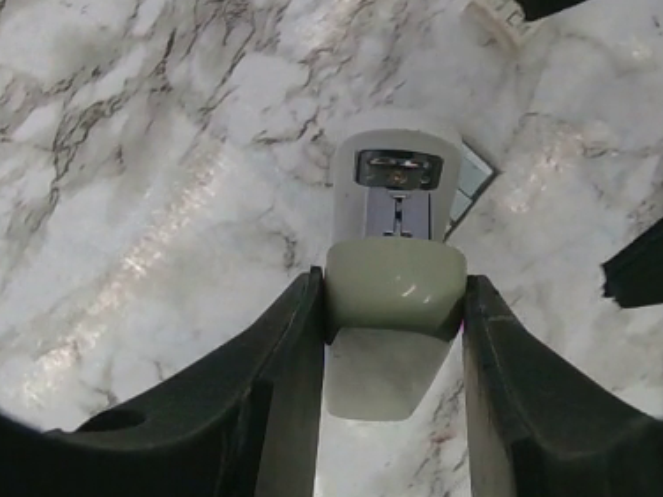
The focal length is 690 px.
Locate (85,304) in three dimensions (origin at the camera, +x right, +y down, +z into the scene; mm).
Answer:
(-105, 23, 316)

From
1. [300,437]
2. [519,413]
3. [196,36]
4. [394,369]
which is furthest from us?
[196,36]

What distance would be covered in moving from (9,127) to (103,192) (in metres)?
0.05

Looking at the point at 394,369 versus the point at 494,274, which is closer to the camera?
the point at 394,369

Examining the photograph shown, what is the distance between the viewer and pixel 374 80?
0.31m

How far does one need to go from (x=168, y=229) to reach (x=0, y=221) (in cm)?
6.8

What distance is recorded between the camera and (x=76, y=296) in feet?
1.03

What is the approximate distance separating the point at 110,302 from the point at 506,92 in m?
0.20

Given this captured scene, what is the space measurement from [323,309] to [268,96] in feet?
0.62

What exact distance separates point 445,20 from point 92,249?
0.19 metres

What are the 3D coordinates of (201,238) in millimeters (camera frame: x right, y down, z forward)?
(-56, -5, 315)

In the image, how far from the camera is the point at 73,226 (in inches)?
12.29

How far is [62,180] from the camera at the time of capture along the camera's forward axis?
31.0cm

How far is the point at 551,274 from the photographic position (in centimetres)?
32.5

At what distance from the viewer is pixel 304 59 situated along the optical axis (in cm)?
30.8

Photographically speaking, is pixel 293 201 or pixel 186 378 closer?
pixel 186 378

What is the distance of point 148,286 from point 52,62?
0.10 meters

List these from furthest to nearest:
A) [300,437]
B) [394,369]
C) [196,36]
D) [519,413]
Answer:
[196,36]
[394,369]
[300,437]
[519,413]

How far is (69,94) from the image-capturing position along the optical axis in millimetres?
306

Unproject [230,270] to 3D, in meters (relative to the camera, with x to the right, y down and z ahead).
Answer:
(-0.044, 0.009, 0.318)

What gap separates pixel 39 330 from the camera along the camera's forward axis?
0.32 m

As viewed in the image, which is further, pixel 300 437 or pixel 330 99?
pixel 330 99

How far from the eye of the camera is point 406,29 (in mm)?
309
